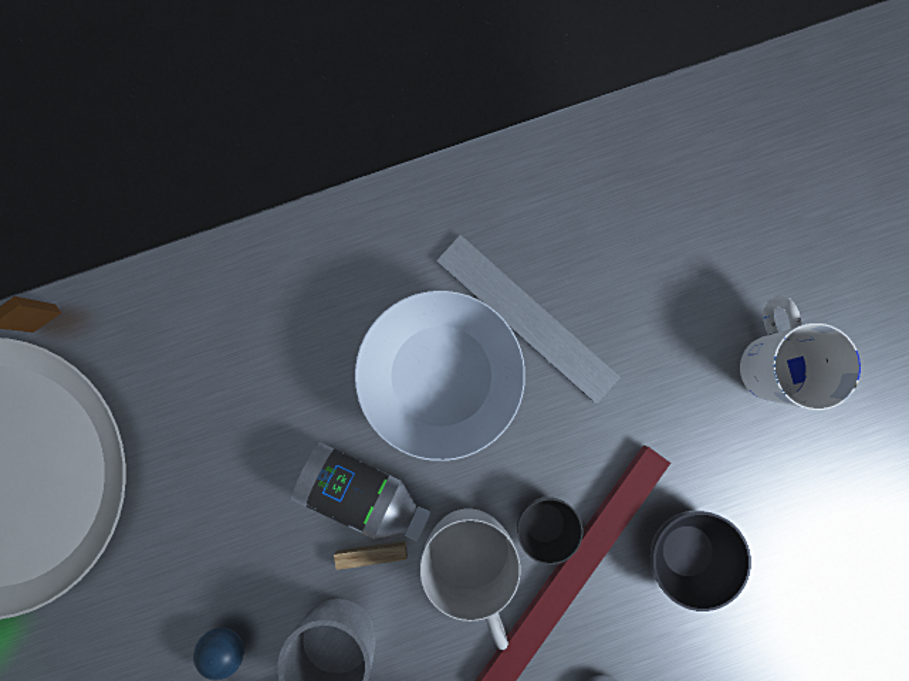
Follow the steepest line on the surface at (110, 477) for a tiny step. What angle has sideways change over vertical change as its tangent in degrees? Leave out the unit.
62
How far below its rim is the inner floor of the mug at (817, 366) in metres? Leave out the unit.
0.090
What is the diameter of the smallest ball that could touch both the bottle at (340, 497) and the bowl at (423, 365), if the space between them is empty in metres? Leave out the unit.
0.038
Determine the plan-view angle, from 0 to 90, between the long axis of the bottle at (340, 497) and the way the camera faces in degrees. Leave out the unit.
65
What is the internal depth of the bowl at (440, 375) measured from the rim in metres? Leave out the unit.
0.065
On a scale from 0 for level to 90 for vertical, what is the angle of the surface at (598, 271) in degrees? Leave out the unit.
0
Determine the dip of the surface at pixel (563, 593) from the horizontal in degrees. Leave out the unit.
0
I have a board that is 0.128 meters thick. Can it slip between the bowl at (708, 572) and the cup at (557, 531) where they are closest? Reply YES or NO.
NO.
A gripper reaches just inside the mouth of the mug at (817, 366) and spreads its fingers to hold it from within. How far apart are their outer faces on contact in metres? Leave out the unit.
0.073
